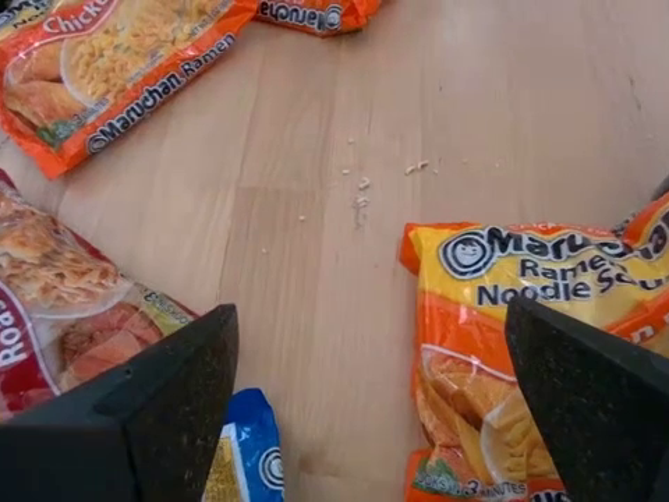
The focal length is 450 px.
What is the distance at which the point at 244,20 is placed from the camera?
0.866 ft

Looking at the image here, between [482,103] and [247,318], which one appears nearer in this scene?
[247,318]

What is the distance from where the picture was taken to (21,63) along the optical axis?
23.5 centimetres

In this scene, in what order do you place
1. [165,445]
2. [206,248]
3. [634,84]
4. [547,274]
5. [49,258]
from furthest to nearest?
[634,84] → [206,248] → [49,258] → [547,274] → [165,445]

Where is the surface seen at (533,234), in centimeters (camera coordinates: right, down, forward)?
(7.8, -0.6, 17.8)

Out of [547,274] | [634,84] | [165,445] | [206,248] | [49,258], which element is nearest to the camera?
[165,445]

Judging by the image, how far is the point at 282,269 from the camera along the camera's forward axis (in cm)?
21.5

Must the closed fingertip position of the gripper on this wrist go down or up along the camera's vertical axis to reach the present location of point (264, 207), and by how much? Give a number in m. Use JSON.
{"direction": "up", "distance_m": 0.040}

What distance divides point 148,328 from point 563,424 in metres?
0.153

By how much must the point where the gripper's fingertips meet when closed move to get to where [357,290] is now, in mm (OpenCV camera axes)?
(1, 0, 99)

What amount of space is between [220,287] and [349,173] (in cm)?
8.7

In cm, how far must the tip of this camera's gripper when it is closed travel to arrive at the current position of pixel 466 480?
8.5

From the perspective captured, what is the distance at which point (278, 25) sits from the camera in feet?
0.928

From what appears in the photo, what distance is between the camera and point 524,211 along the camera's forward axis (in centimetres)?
22.0

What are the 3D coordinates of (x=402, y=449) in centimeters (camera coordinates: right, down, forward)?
(2.7, 7.9, 18.0)

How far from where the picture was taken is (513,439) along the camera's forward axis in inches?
5.91

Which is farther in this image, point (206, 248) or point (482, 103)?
point (482, 103)

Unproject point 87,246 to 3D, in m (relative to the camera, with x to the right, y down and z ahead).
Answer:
(-0.114, -0.002, 0.206)

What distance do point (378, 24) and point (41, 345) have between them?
0.248 m

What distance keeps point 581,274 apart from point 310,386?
4.47 inches

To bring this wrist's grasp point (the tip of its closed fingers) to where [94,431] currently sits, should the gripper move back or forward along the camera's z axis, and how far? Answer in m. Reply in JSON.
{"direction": "back", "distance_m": 0.056}

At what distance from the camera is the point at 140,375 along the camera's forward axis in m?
0.069

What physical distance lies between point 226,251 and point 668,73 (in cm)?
25.8

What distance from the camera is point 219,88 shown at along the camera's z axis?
0.265m

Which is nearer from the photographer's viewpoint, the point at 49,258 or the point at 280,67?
the point at 49,258

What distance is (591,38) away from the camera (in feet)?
0.861

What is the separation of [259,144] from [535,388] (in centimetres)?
19.4
